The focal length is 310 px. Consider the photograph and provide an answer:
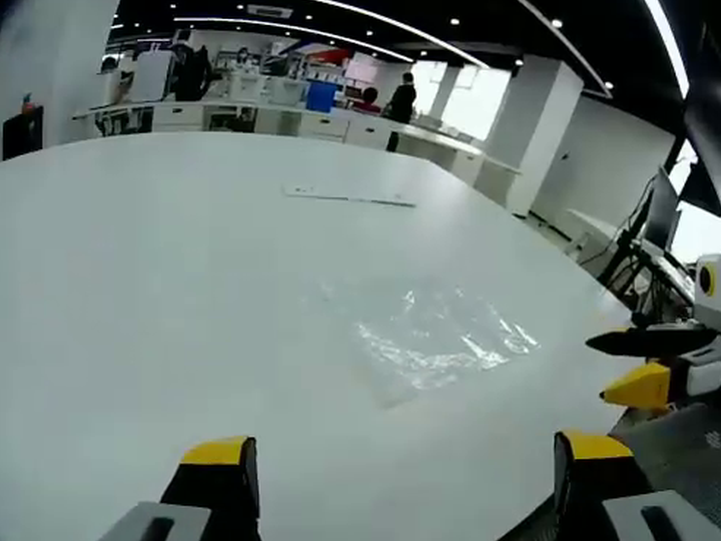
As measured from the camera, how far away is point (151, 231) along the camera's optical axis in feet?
1.155

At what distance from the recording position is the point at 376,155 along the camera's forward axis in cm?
107.0

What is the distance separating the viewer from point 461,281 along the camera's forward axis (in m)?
0.440

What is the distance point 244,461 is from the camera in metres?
0.077

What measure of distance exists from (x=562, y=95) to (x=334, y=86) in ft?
10.548

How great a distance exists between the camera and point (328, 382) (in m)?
0.240

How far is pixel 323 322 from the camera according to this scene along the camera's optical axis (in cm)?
29.9

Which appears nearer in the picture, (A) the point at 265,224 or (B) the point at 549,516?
(B) the point at 549,516

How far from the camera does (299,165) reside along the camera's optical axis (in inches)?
28.55

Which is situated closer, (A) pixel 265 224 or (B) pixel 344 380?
(B) pixel 344 380

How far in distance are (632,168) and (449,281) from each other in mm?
4552

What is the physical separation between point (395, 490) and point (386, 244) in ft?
1.169

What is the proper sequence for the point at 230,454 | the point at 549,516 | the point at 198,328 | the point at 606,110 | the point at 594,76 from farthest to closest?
1. the point at 606,110
2. the point at 594,76
3. the point at 198,328
4. the point at 549,516
5. the point at 230,454

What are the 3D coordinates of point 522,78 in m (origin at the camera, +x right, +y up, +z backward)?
(2.198, 2.872, -3.395)

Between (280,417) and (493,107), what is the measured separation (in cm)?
555.6

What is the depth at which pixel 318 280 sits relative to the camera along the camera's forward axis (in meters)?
0.356

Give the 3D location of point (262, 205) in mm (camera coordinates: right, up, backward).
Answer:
(-163, 108, -488)

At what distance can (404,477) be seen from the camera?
7.09 inches

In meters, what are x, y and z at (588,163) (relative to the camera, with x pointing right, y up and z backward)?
(3.260, 1.694, -3.449)

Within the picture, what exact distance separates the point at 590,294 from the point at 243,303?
69.4 centimetres

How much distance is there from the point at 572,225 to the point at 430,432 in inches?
186.95

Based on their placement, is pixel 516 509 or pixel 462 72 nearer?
pixel 516 509

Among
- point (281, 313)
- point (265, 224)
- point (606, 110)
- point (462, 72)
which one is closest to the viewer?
point (281, 313)
